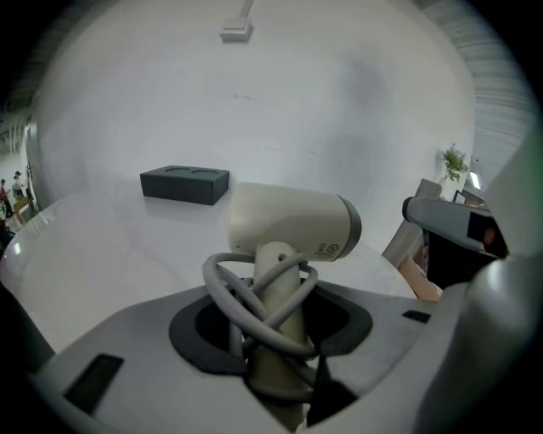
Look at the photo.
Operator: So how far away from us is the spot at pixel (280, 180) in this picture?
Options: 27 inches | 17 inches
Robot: 17 inches
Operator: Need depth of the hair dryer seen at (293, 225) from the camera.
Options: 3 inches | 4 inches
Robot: 4 inches
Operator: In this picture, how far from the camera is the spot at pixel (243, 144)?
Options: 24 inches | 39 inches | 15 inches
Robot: 15 inches
